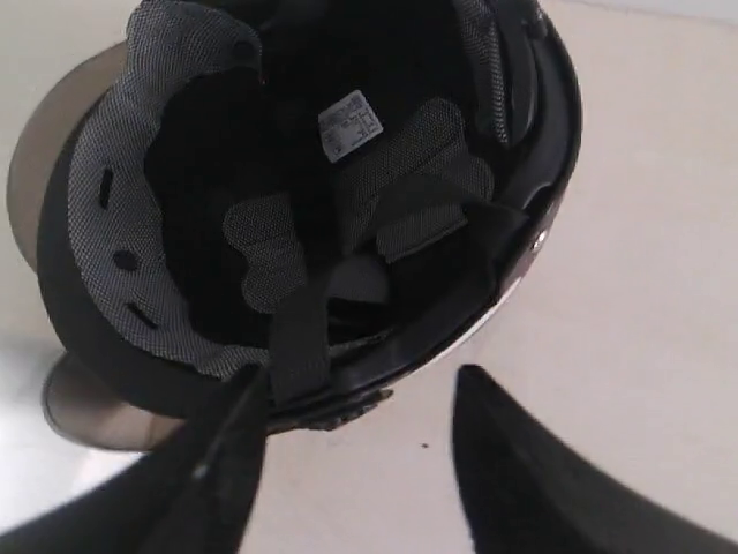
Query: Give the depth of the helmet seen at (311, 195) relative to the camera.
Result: The depth of the helmet seen at (311, 195) is 34.9 cm.
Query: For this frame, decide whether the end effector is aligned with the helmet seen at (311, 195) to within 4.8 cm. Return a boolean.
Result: True
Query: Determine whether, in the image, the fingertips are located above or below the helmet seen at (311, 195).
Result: In the image, the fingertips are below the helmet seen at (311, 195).
